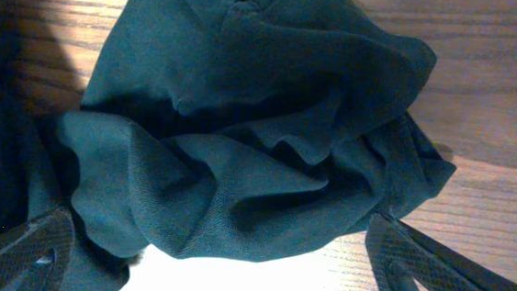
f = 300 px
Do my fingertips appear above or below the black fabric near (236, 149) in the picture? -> below
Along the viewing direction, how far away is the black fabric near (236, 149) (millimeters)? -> 137
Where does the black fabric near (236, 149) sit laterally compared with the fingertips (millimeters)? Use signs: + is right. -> 7
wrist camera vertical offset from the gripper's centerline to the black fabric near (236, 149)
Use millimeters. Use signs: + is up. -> 4
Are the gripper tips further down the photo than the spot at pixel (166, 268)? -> no
